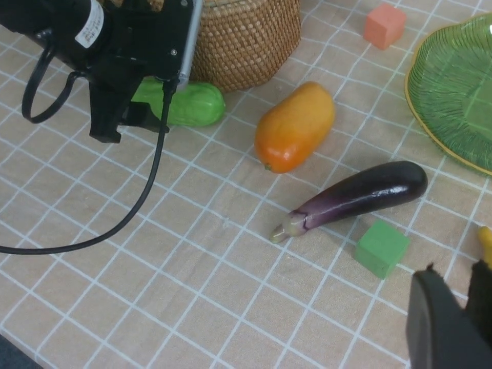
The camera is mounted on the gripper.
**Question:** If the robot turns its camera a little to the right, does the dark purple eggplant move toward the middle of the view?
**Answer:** yes

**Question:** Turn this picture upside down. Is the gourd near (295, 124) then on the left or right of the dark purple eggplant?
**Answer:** right

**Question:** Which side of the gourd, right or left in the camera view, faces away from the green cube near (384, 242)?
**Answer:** left

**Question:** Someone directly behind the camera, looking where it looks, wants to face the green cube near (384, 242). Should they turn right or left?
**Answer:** right

